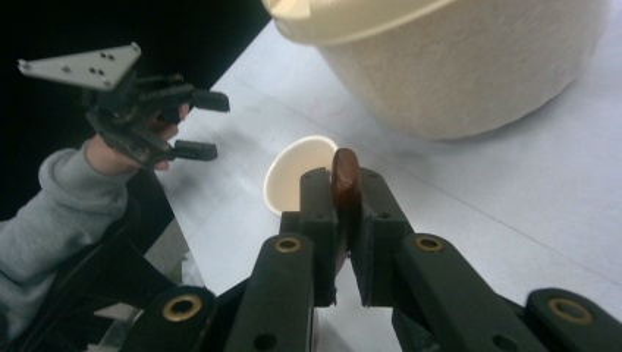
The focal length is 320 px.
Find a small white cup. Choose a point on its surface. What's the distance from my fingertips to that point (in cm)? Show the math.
Where the fingertips would meet: at (335, 194), depth ≈ 11.2 cm
Small white cup: at (307, 156), depth ≈ 24.0 cm
Forward = object depth - fingertip depth = 24.0 - 11.2 = 12.8 cm
Right of the fingertips ≈ -1.1 cm
Down from the fingertips ≈ -2.1 cm
Straight-line distance = sqrt(forward^2 + right^2 + down^2) = sqrt(12.8^2 + (-1.1)^2 + (-2.1)^2) = 13.0 cm
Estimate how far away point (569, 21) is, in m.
0.156
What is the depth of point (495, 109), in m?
0.189
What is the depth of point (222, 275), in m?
0.312
